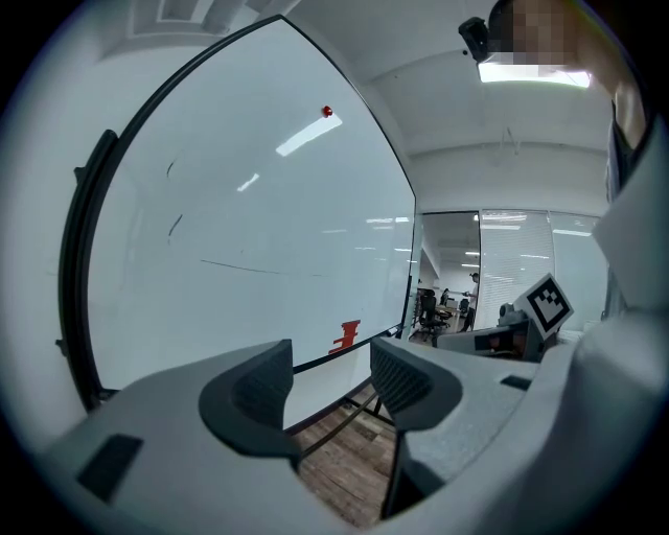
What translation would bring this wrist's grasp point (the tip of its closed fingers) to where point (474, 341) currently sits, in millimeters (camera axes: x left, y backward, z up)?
(-173, -42, -45)

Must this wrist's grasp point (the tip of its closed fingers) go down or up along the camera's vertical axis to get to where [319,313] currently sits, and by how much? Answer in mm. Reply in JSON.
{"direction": "down", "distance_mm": 59}

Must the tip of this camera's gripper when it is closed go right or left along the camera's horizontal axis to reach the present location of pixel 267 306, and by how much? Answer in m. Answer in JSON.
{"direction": "left", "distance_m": 0.121}

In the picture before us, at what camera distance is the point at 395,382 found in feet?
0.214

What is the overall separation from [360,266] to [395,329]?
0.487 metres

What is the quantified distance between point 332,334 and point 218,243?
33.8 centimetres

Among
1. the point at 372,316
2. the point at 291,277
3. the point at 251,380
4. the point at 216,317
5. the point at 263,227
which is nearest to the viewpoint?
the point at 251,380

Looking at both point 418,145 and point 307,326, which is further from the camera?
point 418,145

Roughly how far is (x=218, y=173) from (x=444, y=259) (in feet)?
13.044

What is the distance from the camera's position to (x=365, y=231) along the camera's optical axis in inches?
18.90

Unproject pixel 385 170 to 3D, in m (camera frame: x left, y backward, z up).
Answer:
(-0.213, -0.580, 0.391)

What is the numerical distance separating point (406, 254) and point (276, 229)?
797 millimetres

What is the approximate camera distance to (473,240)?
2337 mm

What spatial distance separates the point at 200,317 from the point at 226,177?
7.83 inches

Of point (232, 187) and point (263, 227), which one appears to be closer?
point (232, 187)

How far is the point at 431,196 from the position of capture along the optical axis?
2.270m

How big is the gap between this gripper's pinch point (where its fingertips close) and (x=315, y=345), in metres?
0.280

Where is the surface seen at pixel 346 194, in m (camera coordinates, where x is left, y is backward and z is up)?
(-0.034, -0.393, 0.185)

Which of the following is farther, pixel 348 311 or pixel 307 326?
pixel 348 311

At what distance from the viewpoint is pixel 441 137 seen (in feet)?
5.975

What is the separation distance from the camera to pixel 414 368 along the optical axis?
5.7 centimetres

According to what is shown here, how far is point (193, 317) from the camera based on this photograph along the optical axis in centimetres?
16.6

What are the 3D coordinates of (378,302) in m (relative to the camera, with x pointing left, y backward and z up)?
(-0.181, -0.608, -0.149)

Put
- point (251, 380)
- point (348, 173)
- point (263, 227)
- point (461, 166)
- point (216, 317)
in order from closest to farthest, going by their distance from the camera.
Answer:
point (251, 380) → point (216, 317) → point (263, 227) → point (348, 173) → point (461, 166)

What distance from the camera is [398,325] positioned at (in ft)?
2.946

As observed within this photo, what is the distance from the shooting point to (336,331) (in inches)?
15.98

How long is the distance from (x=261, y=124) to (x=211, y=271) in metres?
0.253
